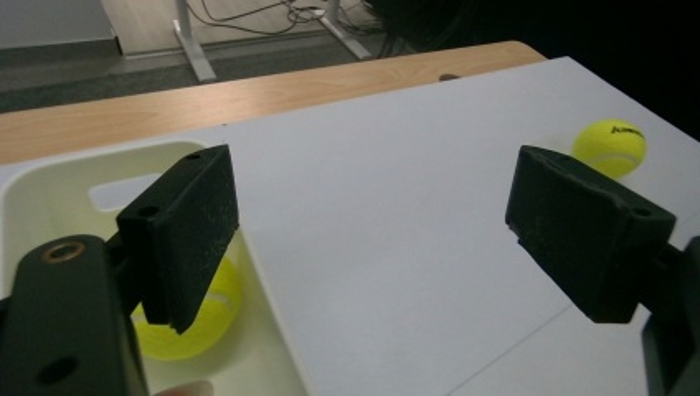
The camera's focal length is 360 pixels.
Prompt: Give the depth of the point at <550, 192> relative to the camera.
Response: It's about 86 millimeters away.

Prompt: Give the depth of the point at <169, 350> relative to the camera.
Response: It's about 188 millimeters away.

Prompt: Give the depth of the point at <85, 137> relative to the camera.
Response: It's about 343 millimeters away.

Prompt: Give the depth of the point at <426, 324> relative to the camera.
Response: It's about 258 millimeters away.

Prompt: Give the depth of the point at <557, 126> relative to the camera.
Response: It's about 469 millimeters away.

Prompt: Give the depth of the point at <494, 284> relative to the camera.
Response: It's about 289 millimeters away.

